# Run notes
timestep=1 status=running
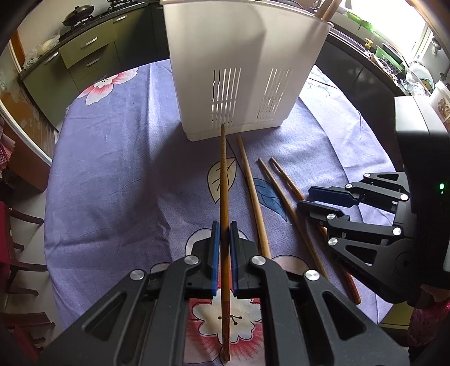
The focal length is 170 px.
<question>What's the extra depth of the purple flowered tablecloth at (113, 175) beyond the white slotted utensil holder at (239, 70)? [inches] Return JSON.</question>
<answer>{"answer_in": 2.2}</answer>
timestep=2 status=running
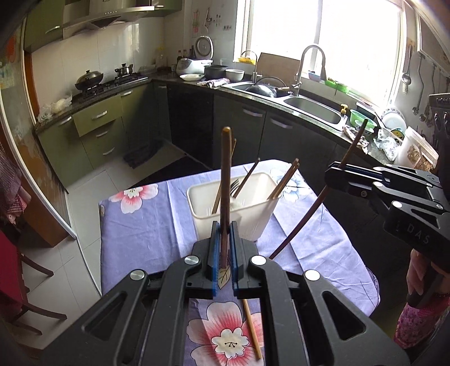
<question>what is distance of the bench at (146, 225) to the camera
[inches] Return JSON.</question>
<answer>{"answer_in": 15.1}</answer>
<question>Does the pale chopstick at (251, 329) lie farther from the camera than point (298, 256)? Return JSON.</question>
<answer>{"answer": false}</answer>
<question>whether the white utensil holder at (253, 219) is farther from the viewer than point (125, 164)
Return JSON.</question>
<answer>{"answer": false}</answer>
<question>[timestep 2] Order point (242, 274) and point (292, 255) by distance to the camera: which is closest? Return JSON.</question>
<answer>{"answer": "point (242, 274)"}</answer>
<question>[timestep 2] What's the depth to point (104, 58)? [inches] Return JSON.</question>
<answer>{"answer_in": 47.7}</answer>
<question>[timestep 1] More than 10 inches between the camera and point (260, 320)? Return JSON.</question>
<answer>{"answer": false}</answer>
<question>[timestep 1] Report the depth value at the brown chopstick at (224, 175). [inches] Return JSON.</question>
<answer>{"answer_in": 5.6}</answer>
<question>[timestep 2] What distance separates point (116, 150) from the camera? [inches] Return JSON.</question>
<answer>{"answer_in": 61.6}</answer>
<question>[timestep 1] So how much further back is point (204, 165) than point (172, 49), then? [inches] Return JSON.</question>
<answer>{"answer_in": 3.8}</answer>
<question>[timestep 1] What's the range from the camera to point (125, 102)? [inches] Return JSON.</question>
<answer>{"answer_in": 9.0}</answer>
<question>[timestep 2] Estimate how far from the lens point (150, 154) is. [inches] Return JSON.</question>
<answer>{"answer_in": 69.9}</answer>
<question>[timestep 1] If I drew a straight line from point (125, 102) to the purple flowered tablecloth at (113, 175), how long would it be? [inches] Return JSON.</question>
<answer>{"answer_in": 5.4}</answer>
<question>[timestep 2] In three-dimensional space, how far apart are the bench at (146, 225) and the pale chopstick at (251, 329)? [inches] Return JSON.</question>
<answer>{"answer_in": 13.0}</answer>
